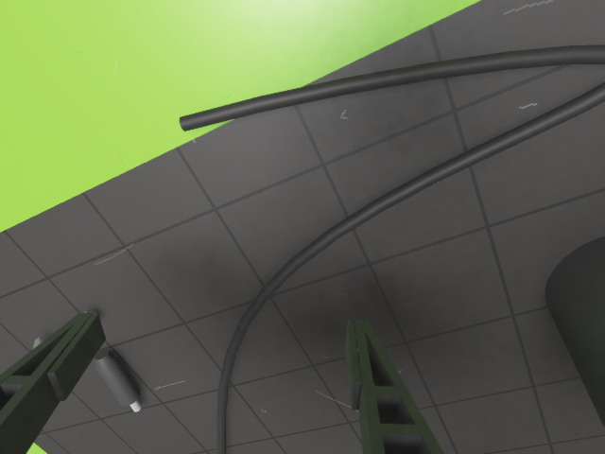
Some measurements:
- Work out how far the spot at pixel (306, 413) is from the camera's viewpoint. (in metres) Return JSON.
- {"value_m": 0.242}
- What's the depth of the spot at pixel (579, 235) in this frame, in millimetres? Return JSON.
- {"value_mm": 166}
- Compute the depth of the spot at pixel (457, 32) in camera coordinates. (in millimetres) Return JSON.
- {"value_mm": 133}
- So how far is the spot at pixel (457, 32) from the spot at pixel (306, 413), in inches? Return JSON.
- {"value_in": 8.6}
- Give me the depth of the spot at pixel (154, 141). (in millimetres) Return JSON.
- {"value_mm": 165}
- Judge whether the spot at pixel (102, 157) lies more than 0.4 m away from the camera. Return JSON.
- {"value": false}
